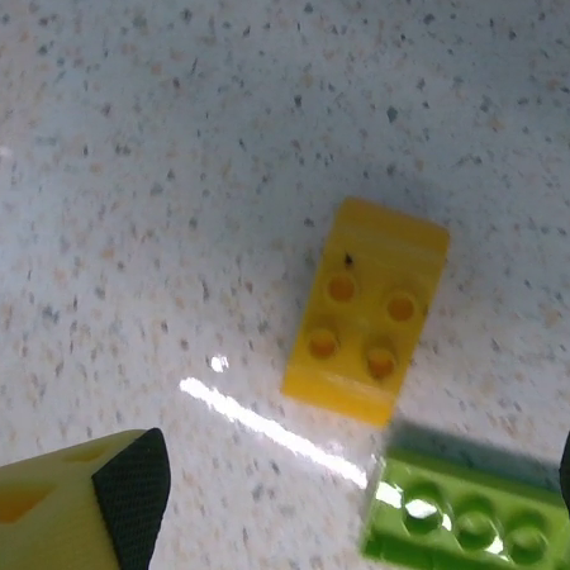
Prompt: Numbering the items starting from the image's left edge, which gets number 1, the long green lego near <476, 519> or the yellow lego near <367, 308>?
Response: The yellow lego.

Prompt: Would the claim 'the yellow lego near <367, 308> sits to the left of the long green lego near <476, 519> from the camera's view' be a mistake?
Response: No.

Prompt: With pixel rows counted downward from the top edge, which has the smaller row number, the long green lego near <476, 519> or the yellow lego near <367, 308>?
Response: The yellow lego.

